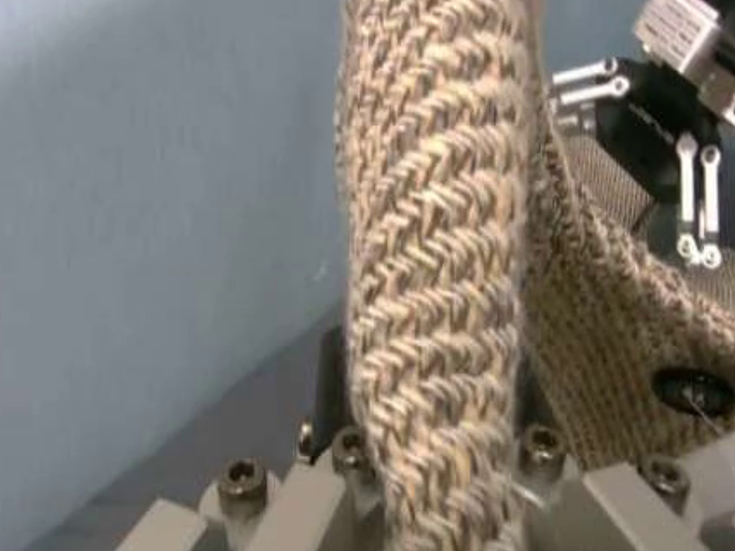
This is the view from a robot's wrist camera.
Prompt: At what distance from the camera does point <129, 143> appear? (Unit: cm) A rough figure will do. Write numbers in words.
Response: Fifty-five centimetres.

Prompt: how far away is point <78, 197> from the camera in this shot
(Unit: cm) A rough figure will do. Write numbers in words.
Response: Fifty-three centimetres.

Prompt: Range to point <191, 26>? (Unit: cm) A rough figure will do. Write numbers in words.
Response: Fifty-five centimetres.

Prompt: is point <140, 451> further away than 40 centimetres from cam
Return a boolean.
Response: True

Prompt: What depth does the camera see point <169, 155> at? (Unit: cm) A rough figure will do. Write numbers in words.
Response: Fifty-seven centimetres.

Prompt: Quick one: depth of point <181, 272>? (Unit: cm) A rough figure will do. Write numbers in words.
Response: Sixty-two centimetres.

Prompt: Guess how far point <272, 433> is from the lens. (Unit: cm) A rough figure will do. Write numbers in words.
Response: Sixty-two centimetres.

